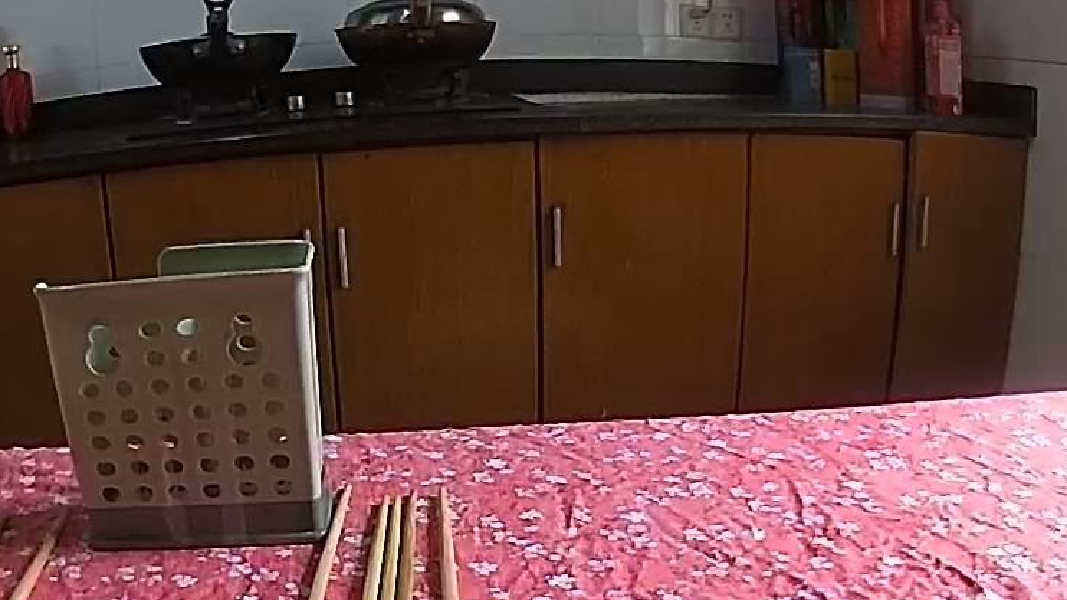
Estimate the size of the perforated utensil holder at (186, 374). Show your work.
Real size: about 16.0 cm
Edges: (173, 248), (193, 546)
Apparent size = sqrt((193 - 173)^2 + (546 - 248)^2) = 299 px
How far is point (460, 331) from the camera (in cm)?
164.8
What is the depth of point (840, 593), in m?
0.385
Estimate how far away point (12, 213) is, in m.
1.475
